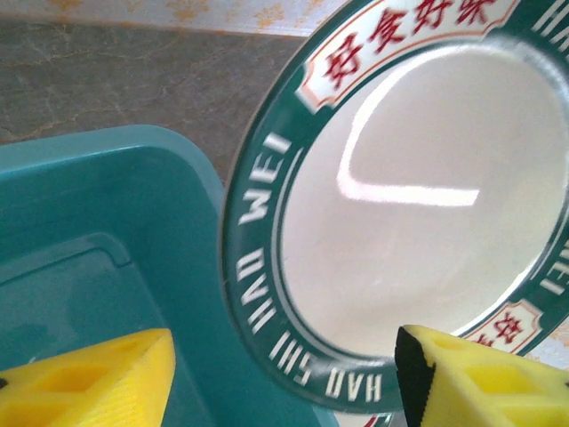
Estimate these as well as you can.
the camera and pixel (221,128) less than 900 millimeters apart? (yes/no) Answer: yes
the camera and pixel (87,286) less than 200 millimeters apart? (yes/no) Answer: no
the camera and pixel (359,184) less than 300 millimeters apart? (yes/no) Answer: yes
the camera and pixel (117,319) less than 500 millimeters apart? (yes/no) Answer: yes
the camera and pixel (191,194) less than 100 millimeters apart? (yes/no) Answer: no
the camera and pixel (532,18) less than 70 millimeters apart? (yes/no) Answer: no
